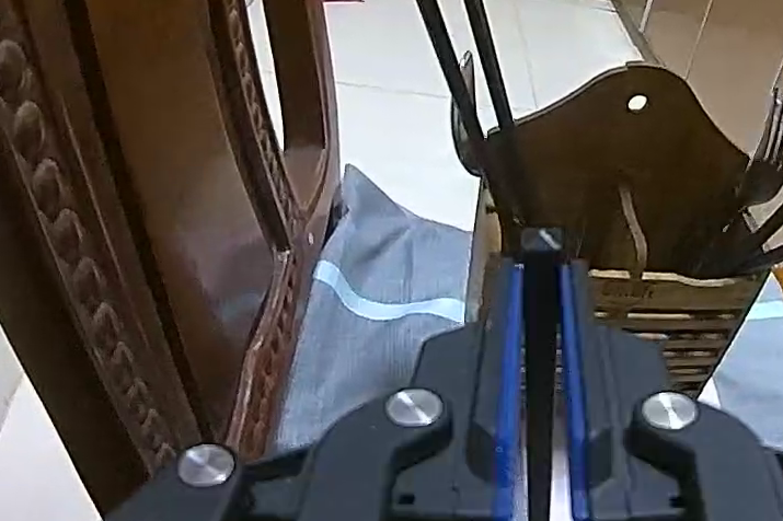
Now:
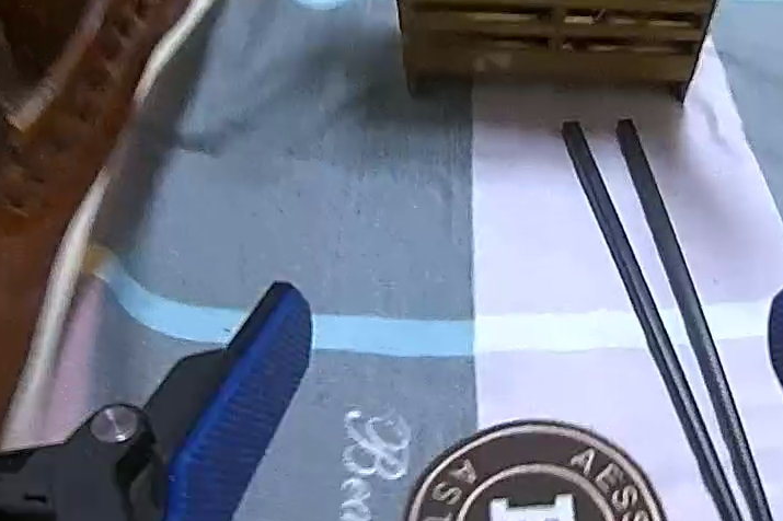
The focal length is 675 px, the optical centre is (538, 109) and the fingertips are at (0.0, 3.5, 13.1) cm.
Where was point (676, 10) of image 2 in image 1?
[692, 363]
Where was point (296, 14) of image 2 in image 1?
[357, 332]
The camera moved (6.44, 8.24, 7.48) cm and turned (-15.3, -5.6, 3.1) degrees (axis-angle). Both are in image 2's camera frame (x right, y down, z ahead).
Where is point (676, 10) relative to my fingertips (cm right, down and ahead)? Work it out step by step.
In image 1: (692, 363)
Lens distortion: too large to triangulate
Estimated depth ≈ 28.7 cm
Right of the camera ≈ 6.0 cm
Down from the camera ≈ -4.3 cm
Offset = (right, down, depth) − fingertips = (6.0, -4.3, 28.7) − (0.0, 3.5, 13.1) = (6.0, -7.8, 15.6) cm
Between the fingers? no
